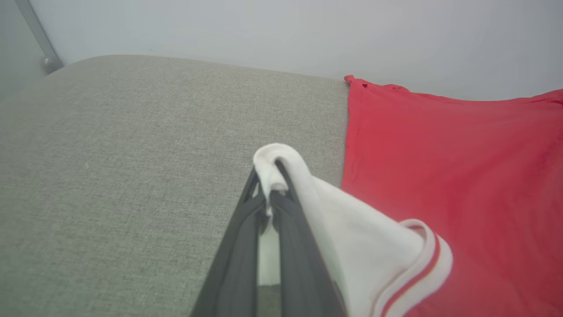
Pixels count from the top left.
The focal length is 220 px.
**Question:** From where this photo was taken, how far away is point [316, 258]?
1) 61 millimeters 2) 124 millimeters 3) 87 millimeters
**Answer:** 1

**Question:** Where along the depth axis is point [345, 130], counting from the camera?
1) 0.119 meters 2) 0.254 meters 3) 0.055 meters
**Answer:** 2

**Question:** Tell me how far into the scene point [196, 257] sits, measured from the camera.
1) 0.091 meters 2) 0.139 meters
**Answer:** 2

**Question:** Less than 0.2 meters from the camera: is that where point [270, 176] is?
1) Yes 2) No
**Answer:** 1

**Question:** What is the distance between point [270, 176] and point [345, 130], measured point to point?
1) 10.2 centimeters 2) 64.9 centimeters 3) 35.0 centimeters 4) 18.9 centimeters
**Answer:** 4

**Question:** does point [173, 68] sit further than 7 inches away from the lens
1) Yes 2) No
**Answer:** 1

